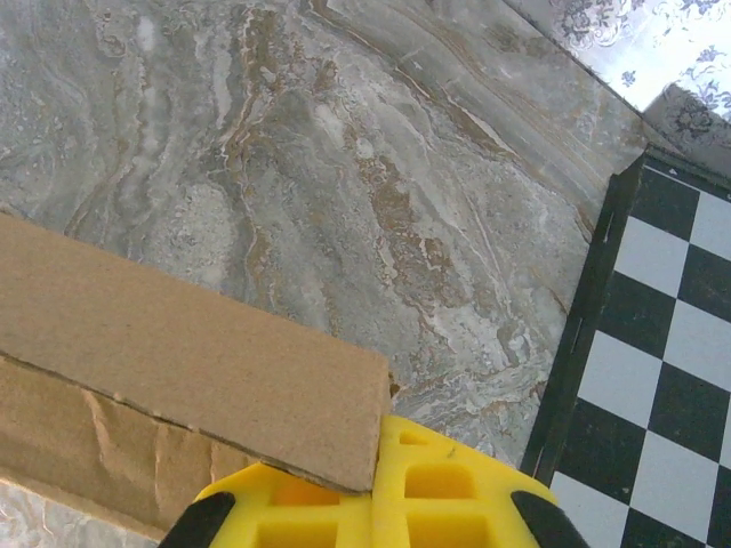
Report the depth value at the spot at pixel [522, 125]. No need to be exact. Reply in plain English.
Close to 34 cm.
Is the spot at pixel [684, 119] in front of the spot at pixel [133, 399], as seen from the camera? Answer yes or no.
no
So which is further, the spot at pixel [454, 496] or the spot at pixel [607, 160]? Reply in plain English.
Probably the spot at pixel [607, 160].
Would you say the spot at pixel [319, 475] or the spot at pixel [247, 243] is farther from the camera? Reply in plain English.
The spot at pixel [247, 243] is further.
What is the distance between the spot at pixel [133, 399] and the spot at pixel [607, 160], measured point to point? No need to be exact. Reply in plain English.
Looks like 36 cm.
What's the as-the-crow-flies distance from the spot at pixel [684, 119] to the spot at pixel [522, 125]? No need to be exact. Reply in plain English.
My estimate is 12 cm.
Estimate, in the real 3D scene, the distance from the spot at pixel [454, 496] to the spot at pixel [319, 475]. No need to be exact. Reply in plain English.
Roughly 2 cm.
